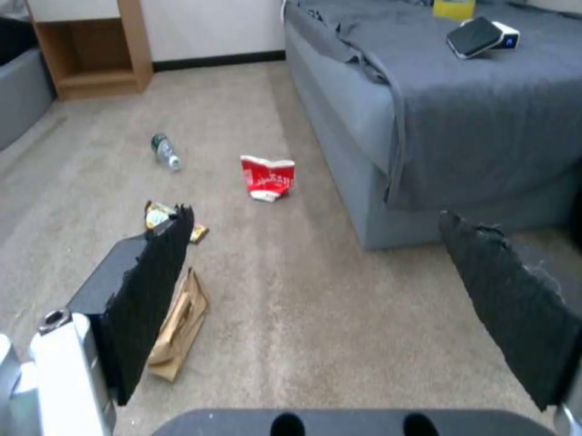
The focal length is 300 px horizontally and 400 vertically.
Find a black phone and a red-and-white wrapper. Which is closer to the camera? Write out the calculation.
Black phone: at (479, 35), depth ≈ 62.6 cm
Red-and-white wrapper: at (270, 179), depth ≈ 85.1 cm
Depths: 62.6 < 85.1
Closer to the camera: black phone
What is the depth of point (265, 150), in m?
1.065
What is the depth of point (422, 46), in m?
0.650
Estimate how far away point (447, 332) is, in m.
0.552
